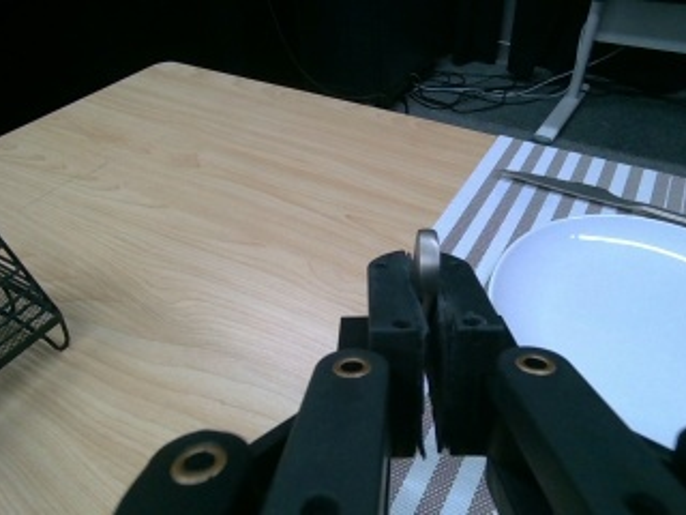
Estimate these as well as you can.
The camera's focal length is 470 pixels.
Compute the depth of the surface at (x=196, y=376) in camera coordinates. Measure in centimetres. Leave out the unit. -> 29.6
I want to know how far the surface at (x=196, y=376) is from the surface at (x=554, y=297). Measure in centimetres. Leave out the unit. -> 23.9
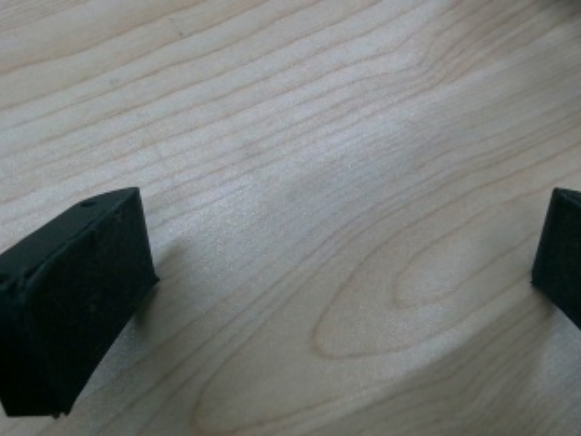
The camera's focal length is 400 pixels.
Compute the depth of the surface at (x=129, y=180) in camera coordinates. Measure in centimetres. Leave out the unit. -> 13.0
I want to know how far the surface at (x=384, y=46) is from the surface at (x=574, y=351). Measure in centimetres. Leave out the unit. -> 11.8
